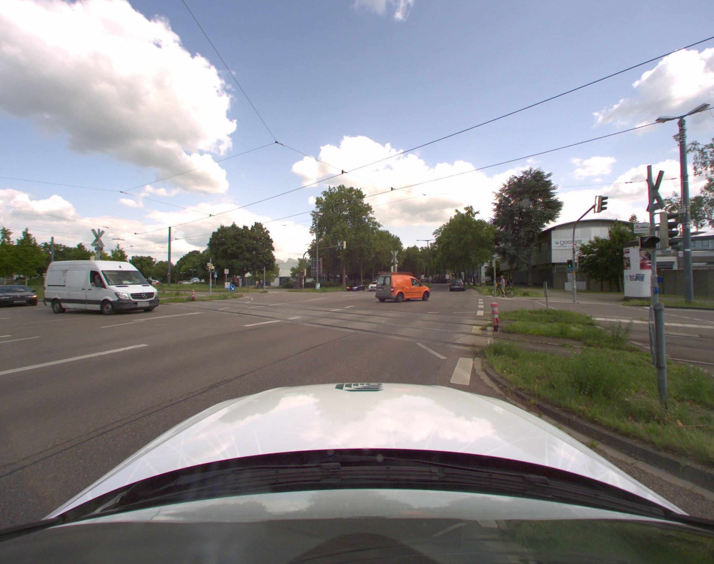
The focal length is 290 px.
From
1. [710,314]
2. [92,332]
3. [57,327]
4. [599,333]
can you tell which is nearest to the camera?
[599,333]

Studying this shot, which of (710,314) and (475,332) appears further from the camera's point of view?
(710,314)

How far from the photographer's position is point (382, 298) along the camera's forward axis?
1819 centimetres

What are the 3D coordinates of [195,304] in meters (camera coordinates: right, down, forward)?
(-10.72, 1.45, 18.98)

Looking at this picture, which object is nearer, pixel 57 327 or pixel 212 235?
pixel 57 327

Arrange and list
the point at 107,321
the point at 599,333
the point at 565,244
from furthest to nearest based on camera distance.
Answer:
the point at 565,244 → the point at 107,321 → the point at 599,333

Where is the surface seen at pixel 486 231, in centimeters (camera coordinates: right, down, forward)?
(1846, -715, 4079)

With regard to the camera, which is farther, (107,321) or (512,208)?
(512,208)

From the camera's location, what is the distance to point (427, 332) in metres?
8.12

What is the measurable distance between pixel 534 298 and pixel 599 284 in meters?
19.2

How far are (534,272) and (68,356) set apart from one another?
198 ft

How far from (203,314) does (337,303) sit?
7980mm

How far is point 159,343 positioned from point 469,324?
29.5 ft

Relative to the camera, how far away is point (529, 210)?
41.2 m

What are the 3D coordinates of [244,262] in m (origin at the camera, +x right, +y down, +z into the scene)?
(-19.97, -3.51, 50.53)

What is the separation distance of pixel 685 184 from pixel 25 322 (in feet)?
105

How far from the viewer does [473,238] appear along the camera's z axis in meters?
44.9

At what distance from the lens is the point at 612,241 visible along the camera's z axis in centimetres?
2893

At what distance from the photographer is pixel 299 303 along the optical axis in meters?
19.2

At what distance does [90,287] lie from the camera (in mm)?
12713

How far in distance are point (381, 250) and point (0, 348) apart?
189ft

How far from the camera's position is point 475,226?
134 ft

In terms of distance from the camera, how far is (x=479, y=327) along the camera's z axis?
8974 millimetres
